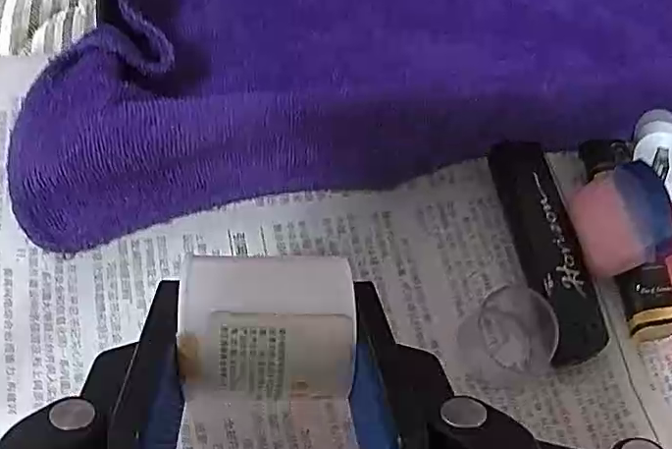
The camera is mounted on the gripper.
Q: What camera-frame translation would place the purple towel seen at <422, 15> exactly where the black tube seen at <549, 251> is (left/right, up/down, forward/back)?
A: 2.7 cm to the right / 8.8 cm down / 6.0 cm back.
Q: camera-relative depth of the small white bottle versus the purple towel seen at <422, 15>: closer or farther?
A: Closer.
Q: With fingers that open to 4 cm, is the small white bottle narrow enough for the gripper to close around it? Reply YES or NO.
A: YES.
